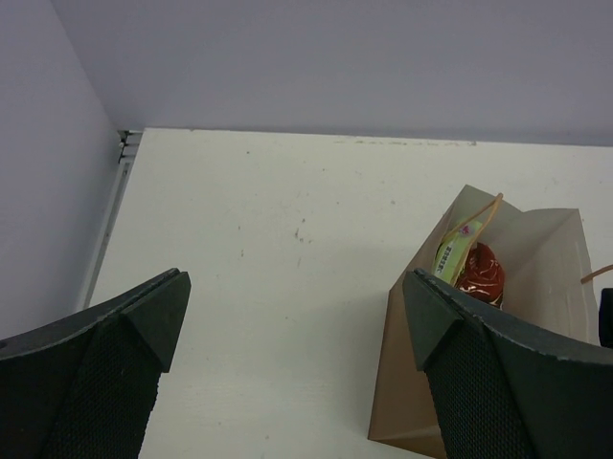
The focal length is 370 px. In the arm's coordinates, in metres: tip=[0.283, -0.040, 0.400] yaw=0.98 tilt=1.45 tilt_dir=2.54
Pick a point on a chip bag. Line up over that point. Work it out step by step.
Chip bag: at (479, 273)
Where the gripper would land: (287, 427)
Gap right in the image: about 0.171 m
Gap up in the image: about 0.097 m
Image right, in the arm's axes = (cos(yaw), sin(yaw)) = (cos(0.98), sin(0.98)) = (0.557, 0.830)
Image up, in the arm's axes = (-sin(yaw), cos(yaw)) = (-0.830, 0.557)
Move = gap right * image right + gap up * image up = 0.171 * (0.557, 0.830) + 0.097 * (-0.830, 0.557) = (0.015, 0.196) m
Goal = tip + move = (0.283, -0.040) + (0.015, 0.196) = (0.298, 0.156) m
Length of the move = sqrt(0.015^2 + 0.196^2) = 0.197 m
Lined up before moving (within 0.02 m)? 0.197 >= 0.02, so no
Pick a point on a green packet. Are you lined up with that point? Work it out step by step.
Green packet: at (457, 247)
Where the gripper would land: (287, 427)
Gap right in the image: about 0.139 m
Gap up in the image: about 0.104 m
Image right, in the arm's axes = (cos(yaw), sin(yaw)) = (cos(0.98), sin(0.98)) = (0.557, 0.830)
Image up, in the arm's axes = (-sin(yaw), cos(yaw)) = (-0.830, 0.557)
Move = gap right * image right + gap up * image up = 0.139 * (0.557, 0.830) + 0.104 * (-0.830, 0.557) = (-0.009, 0.173) m
Goal = tip + move = (0.283, -0.040) + (-0.009, 0.173) = (0.274, 0.133) m
Length of the move = sqrt((-0.009)^2 + 0.173^2) = 0.173 m
Lined up (within 0.02 m)? 0.173 >= 0.02, so no
